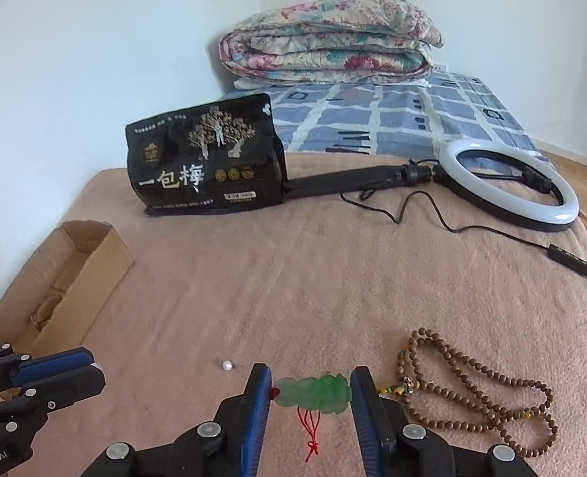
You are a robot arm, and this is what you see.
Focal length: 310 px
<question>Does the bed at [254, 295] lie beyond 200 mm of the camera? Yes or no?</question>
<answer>Yes</answer>
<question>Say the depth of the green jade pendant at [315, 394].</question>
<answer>Around 129 mm.</answer>
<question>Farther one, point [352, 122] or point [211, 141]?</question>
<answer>Point [352, 122] lies farther out.</answer>
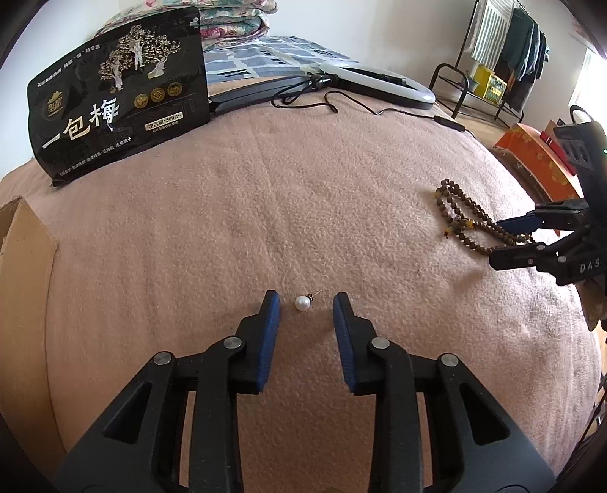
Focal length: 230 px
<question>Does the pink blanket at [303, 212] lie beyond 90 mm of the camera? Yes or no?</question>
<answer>Yes</answer>
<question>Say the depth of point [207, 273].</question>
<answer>Around 130 mm.</answer>
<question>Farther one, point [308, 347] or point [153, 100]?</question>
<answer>Point [153, 100] lies farther out.</answer>
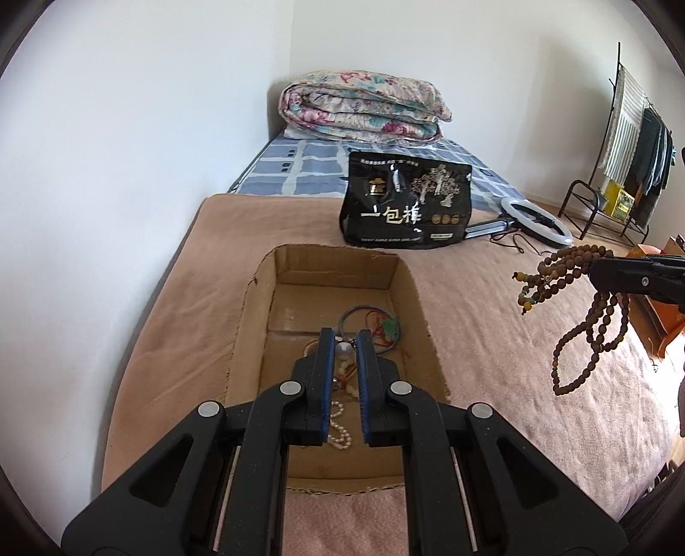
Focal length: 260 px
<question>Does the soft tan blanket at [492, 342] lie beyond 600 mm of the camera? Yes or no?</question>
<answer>No</answer>
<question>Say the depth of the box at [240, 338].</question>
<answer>Around 215 mm.</answer>
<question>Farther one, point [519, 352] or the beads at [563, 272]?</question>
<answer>Point [519, 352] lies farther out.</answer>
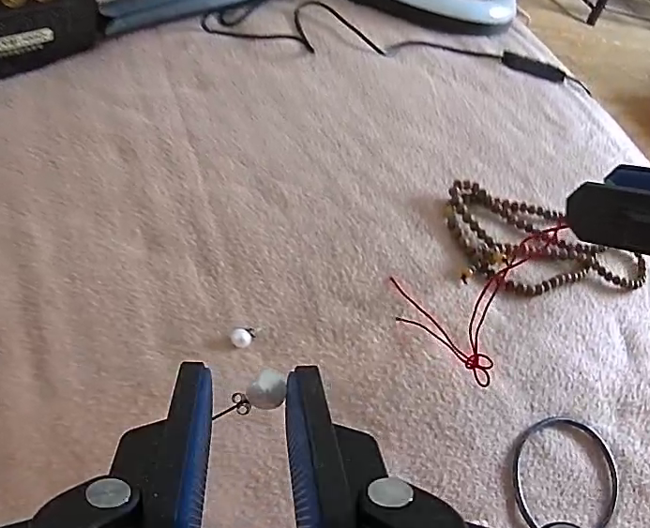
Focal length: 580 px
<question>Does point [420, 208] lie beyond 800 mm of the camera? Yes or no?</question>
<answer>No</answer>
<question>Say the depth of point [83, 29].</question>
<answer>Around 336 mm.</answer>
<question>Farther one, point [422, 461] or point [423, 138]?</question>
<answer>Point [423, 138] lies farther out.</answer>
